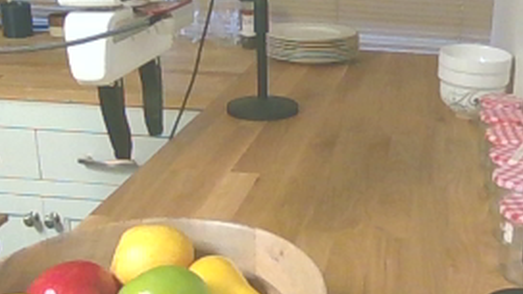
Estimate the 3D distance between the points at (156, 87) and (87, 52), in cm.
15.7
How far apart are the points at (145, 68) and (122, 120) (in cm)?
10.3
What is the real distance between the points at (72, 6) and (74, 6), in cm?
0.2
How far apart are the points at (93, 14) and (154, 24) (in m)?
0.132
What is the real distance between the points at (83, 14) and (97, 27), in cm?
2.1
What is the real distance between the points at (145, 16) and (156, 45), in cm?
4.0
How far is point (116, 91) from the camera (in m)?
0.809
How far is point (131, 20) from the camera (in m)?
0.831
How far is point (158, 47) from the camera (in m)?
0.898
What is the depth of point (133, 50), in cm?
83.1
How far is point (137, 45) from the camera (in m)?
0.841
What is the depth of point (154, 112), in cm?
92.1
